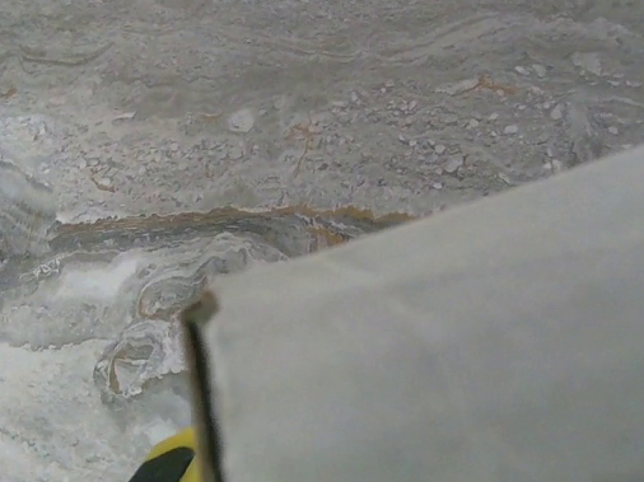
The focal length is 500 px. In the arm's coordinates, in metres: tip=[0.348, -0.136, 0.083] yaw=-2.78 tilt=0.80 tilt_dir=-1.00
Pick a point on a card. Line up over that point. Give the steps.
Card: pixel (484, 360)
Spot straight below the gripper: (400, 390)
Error right in the image: about 0.026 m
Error up in the image: about 0.008 m
Image right, in the arm's axes = (cos(yaw), sin(yaw)) = (cos(-2.78), sin(-2.78)) = (-0.935, -0.354)
Image up, in the arm's axes = (-sin(yaw), cos(yaw)) = (0.354, -0.935)
Move = error right * image right + error up * image up = 0.026 * (-0.935, -0.354) + 0.008 * (0.354, -0.935) = (-0.021, -0.017) m
New position = tip + move = (0.348, -0.136) + (-0.021, -0.017) = (0.327, -0.153) m
Length of the move = sqrt((-0.021)^2 + (-0.017)^2) = 0.027 m
Already lined up (within 0.02 m)? 0.027 >= 0.02, so no
